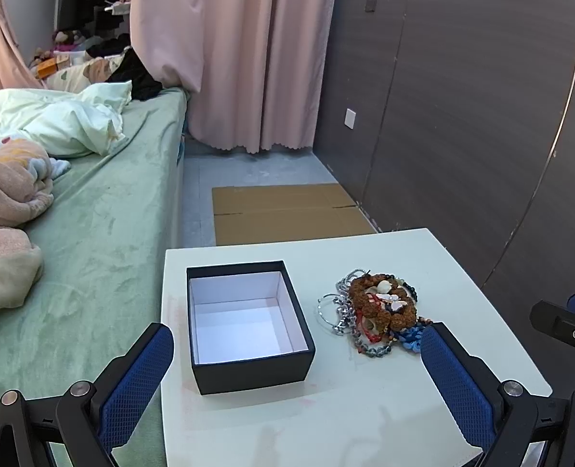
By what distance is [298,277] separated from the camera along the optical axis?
1.269ft

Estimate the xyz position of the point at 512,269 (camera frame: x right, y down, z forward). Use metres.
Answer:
(0.599, 0.094, 0.622)

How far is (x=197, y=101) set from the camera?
148.6 cm

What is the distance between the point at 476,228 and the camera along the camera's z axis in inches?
29.28

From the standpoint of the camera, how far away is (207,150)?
1.757m

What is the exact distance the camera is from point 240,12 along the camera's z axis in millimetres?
1209

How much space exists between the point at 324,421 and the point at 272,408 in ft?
0.164

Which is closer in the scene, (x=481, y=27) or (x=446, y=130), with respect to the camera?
(x=481, y=27)

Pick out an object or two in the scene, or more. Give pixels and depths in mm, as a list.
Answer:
- white table (332, 433): 224 mm
- green sheet (90, 251): 375 mm
- dark wall panel (509, 106): 569 mm

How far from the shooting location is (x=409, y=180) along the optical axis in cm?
103.4

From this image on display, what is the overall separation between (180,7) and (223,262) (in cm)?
143.0

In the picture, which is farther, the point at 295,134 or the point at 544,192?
the point at 295,134

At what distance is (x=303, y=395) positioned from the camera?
0.255 meters

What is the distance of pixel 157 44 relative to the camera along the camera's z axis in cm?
111.6

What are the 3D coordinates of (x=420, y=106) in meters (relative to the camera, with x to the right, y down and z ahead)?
(0.470, -0.458, 0.914)

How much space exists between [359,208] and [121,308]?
4.095 feet

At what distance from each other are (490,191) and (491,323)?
1.677 ft
